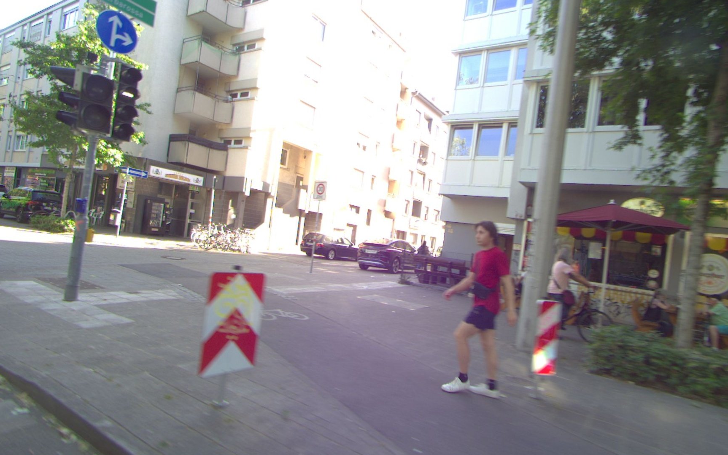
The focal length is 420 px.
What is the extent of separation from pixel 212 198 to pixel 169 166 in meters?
3.33

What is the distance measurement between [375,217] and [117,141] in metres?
29.1

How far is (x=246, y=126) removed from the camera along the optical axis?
77.3ft

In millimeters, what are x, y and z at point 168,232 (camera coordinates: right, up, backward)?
(-11176, -279, -24013)

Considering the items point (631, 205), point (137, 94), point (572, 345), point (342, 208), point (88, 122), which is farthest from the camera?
point (342, 208)

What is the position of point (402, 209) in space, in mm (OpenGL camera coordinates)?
(3601, 1599, -38735)

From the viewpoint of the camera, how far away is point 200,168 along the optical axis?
2355 cm

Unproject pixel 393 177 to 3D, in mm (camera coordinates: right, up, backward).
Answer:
(2598, 4187, -36426)

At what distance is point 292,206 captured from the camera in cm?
2683

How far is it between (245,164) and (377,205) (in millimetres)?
14134

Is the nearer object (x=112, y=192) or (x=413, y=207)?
(x=112, y=192)

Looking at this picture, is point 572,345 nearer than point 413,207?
Yes

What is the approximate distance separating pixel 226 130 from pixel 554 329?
2351cm

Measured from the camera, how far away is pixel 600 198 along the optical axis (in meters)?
11.3

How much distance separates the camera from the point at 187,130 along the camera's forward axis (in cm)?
2466

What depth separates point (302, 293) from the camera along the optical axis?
956 cm

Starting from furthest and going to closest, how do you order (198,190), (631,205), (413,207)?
(413,207)
(198,190)
(631,205)

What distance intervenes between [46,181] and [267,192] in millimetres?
21973

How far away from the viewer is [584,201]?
37.8 ft

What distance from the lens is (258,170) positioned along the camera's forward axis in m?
24.0

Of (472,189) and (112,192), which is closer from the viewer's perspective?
(472,189)

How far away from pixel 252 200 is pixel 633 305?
20.8 m

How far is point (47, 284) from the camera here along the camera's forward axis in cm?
725
